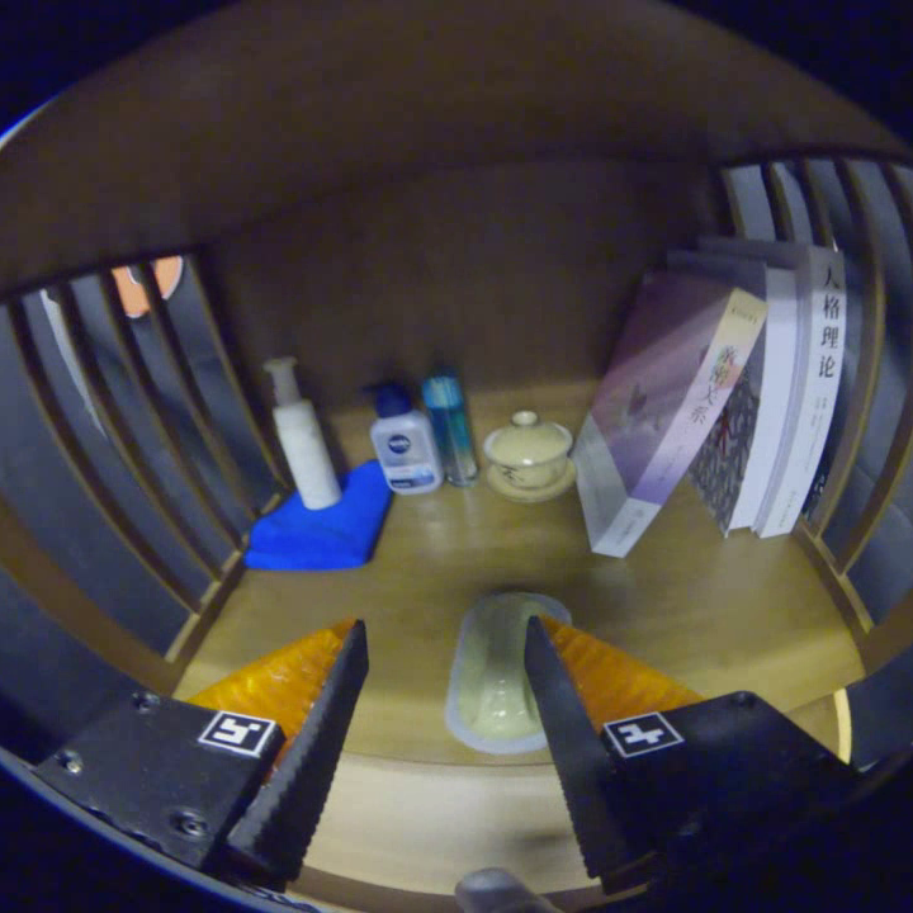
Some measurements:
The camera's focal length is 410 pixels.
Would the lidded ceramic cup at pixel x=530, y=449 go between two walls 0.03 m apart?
no

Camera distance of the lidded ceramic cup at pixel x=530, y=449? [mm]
366

